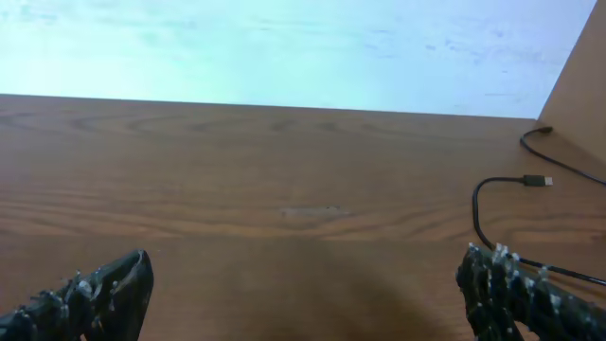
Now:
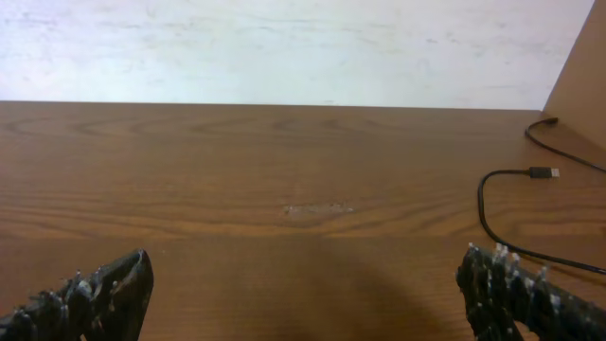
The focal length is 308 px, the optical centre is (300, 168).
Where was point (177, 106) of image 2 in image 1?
[175, 104]
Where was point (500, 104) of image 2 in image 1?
[496, 112]
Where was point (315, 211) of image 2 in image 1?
[312, 214]
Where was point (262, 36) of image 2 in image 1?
[263, 37]
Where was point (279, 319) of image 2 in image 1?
[275, 321]
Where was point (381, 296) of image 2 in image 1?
[376, 299]
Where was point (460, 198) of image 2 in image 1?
[455, 204]
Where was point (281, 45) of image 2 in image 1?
[282, 47]
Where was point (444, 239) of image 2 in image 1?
[439, 244]
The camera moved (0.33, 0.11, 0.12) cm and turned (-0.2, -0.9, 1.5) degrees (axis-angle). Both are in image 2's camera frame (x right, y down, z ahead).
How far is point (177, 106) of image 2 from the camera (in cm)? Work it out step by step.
In image 1: (175, 104)
Lens distortion: small
Without the rotation = (175, 104) rotated by (0.2, 0.9, -1.5) degrees = (179, 106)
Shift in x = 179 - 177 = 2 px, too small to triangulate
Depth by eye: about 58.5 cm
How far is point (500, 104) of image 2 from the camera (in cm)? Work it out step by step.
In image 1: (496, 112)
Lens distortion: small
Without the rotation = (496, 112) rotated by (0.2, 0.9, -1.5) degrees = (501, 105)
Shift in x = 501 - 500 = 1 px, too small to triangulate
Depth by eye: about 63.6 cm
